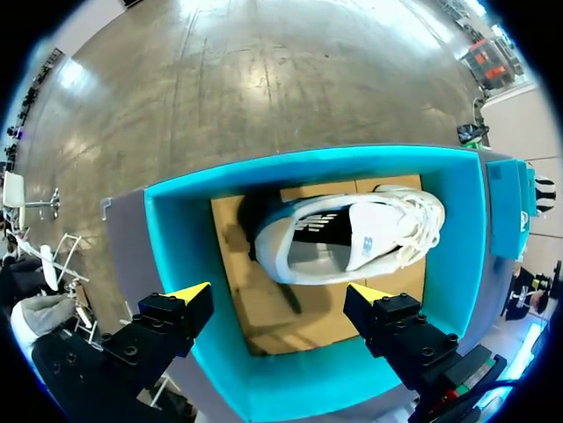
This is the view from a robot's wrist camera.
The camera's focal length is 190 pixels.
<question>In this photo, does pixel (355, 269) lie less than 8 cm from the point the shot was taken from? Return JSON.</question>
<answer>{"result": false}</answer>
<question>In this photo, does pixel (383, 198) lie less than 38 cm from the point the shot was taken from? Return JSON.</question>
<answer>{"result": true}</answer>
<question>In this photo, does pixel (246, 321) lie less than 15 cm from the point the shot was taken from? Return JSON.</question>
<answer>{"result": false}</answer>
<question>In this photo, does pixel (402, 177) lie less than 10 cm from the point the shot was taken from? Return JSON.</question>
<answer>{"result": false}</answer>
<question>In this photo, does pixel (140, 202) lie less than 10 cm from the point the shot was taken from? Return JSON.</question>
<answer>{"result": false}</answer>
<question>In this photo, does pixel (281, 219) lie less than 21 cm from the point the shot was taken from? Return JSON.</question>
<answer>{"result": true}</answer>
